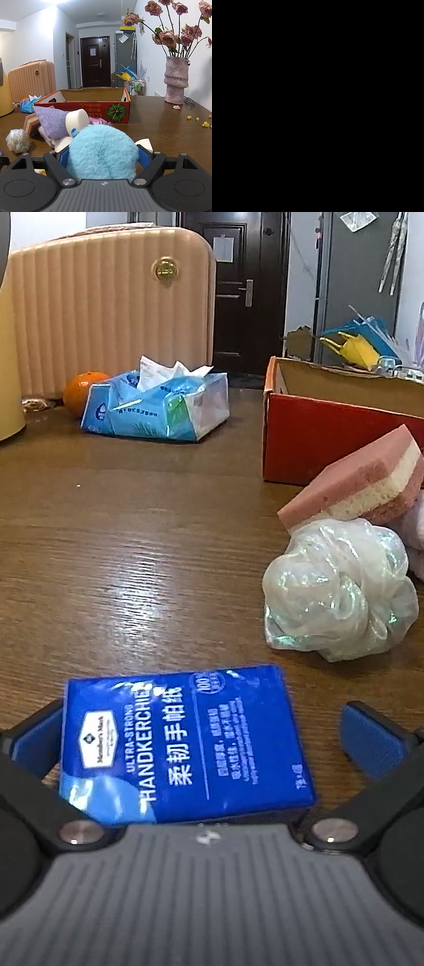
Input: The blue plush ball at column 103, row 154 vs the red box at column 88, row 106: is the first one nearer the camera?
(a) Yes
(b) No
Output: a
Input: Of the spot at column 151, row 155 and the spot at column 93, row 105, which is a longer way from the camera?
(a) the spot at column 151, row 155
(b) the spot at column 93, row 105
Output: b
Input: How far are the spot at column 147, row 19 and the blue plush ball at column 103, row 154 from each other?
(a) 3.878 m
(b) 2.120 m
Output: b
